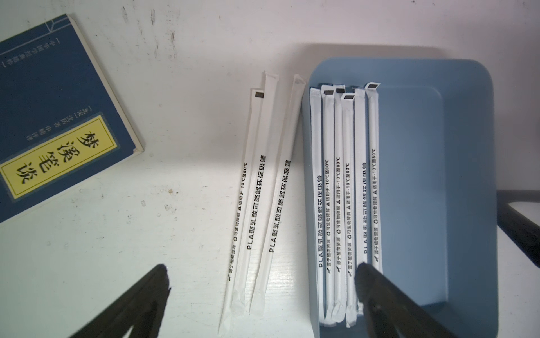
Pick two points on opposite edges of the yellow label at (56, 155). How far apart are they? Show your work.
True size ~ 3.1 cm
Edges: (49, 140), (65, 173)
Size in pixels = sqrt((65 - 49)**2 + (173 - 140)**2) = 37 px
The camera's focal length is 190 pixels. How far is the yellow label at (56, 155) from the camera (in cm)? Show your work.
Depth = focal length * true size / size in pixels = 190 * 3.1 / 37 = 15.9 cm
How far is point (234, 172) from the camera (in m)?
0.194
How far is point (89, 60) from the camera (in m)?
0.169
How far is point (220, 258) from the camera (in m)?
0.193
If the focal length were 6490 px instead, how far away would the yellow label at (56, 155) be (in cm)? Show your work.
Depth = focal length * true size / size in pixels = 6490 * 3.1 / 37 = 543.8 cm
